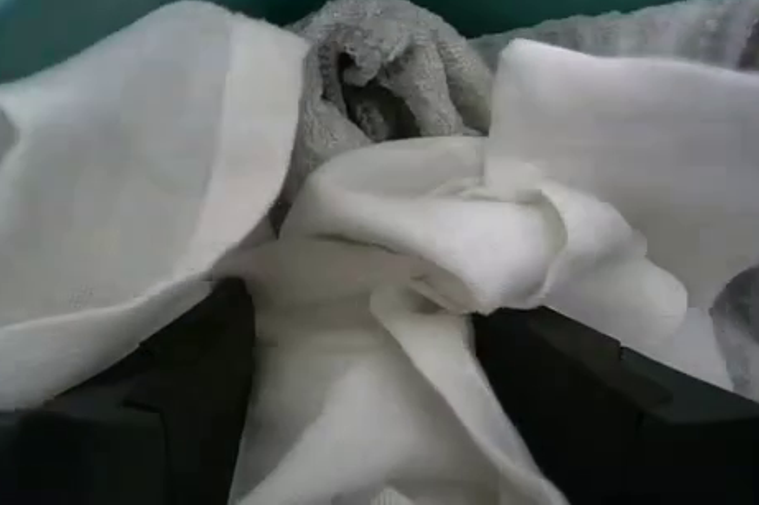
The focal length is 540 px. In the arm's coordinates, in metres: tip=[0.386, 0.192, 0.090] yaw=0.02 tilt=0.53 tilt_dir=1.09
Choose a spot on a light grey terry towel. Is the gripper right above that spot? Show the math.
Light grey terry towel: pixel (430, 94)
Going straight down, the gripper lands at: (359, 307)
Offset right in the image ~ 0.010 m
Offset up in the image ~ 0.041 m
Image right, in the arm's axes = (cos(yaw), sin(yaw)) = (cos(0.02), sin(0.02)) = (1.000, 0.020)
Image up, in the arm's axes = (-sin(yaw), cos(yaw)) = (-0.020, 1.000)
Move = offset right * image right + offset up * image up = 0.010 * (1.000, 0.020) + 0.041 * (-0.020, 1.000) = (0.009, 0.041) m
New position = tip + move = (0.386, 0.192) + (0.009, 0.041) = (0.395, 0.233) m
Distance to move = sqrt(0.009**2 + 0.041**2) = 0.042 m
Lined up (within 0.02 m)? 0.042 >= 0.02, so no
